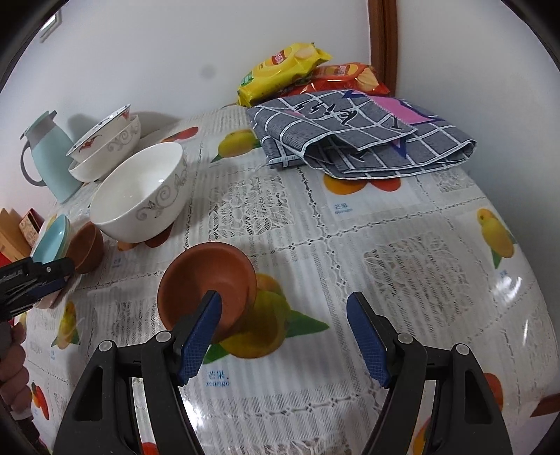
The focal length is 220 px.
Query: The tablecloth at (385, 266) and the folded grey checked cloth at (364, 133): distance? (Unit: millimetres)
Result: 150 millimetres
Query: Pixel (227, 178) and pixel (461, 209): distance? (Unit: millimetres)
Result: 259 millimetres
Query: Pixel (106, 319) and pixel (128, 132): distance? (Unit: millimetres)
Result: 333 millimetres
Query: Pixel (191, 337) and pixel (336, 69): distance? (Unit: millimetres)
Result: 448 millimetres
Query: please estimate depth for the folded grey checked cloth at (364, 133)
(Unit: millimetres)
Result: 207 millimetres
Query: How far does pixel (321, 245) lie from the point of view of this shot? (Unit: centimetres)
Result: 16.8 centimetres
